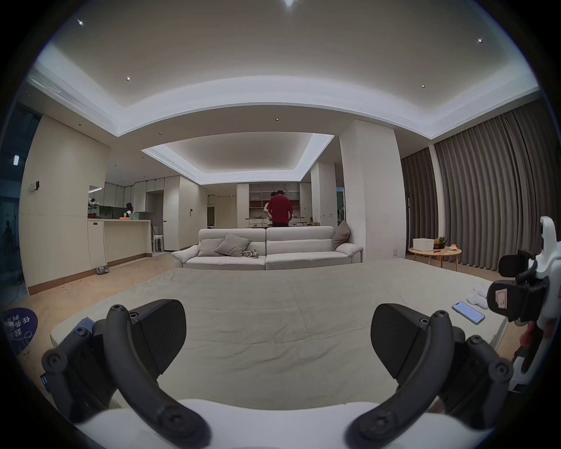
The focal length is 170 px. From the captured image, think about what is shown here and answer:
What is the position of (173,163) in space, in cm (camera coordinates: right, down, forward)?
(-285.5, -164.1, 359.7)

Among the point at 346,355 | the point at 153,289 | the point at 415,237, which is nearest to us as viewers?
the point at 346,355

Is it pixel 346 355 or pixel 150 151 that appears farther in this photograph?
pixel 150 151

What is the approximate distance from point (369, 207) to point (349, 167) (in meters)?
0.747

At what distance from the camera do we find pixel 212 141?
314.8 centimetres

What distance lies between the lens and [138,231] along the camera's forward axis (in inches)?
121.24

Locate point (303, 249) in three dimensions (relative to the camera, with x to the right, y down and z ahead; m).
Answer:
(0.358, 0.377, 2.553)

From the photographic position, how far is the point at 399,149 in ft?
9.062

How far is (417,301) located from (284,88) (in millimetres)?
2646

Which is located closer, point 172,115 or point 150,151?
point 172,115

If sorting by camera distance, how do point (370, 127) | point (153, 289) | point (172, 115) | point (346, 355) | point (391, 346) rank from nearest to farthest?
point (391, 346) → point (346, 355) → point (153, 289) → point (172, 115) → point (370, 127)

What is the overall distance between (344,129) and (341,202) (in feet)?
14.343

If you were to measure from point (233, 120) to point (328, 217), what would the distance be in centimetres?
304.5

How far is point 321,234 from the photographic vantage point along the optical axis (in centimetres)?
270.3

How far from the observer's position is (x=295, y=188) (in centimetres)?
623.0

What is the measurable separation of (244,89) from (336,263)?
8.938 ft

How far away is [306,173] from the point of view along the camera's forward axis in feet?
16.517

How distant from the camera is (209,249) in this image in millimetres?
2331

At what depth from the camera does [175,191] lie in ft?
14.060

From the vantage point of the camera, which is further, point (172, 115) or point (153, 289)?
point (172, 115)

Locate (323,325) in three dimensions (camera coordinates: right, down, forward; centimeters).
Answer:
(14.3, 33.6, 47.5)

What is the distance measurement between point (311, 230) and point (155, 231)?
5228mm

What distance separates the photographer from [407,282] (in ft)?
2.327
